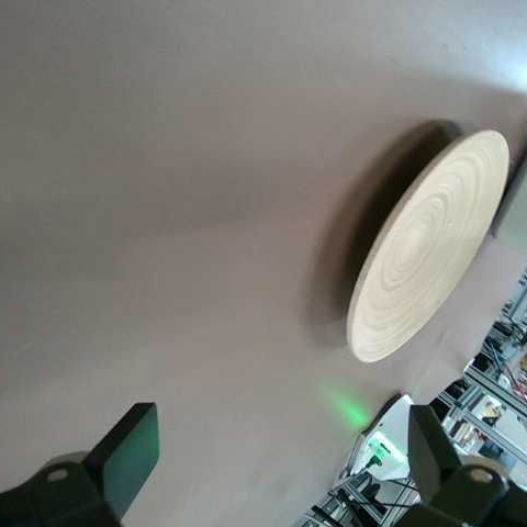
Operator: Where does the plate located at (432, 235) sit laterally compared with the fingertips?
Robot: Right 6.4 in.
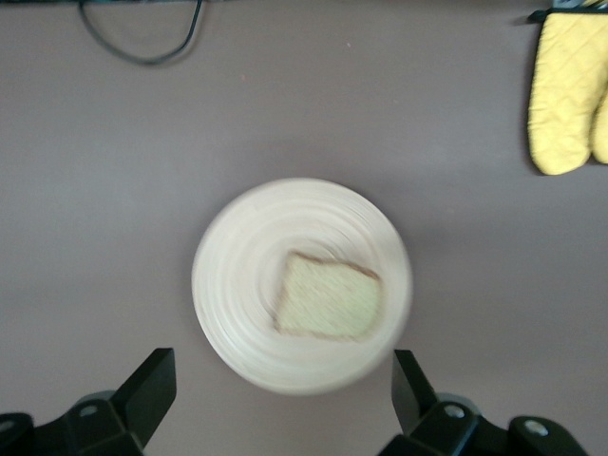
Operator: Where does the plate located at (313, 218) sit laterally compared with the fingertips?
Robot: Right 0.8 in.
